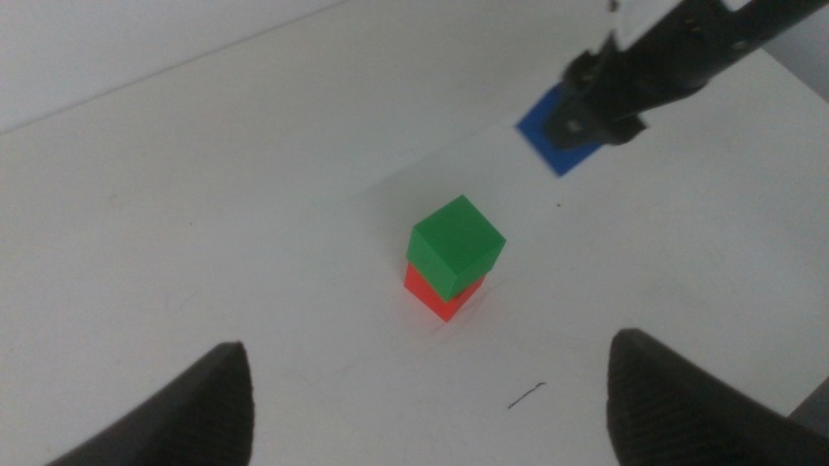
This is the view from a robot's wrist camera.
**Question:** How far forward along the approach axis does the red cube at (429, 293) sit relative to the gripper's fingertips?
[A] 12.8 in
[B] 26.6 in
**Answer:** A

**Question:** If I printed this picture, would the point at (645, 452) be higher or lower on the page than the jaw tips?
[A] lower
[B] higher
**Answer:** A

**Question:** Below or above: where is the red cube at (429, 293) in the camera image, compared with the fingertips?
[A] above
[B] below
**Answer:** A

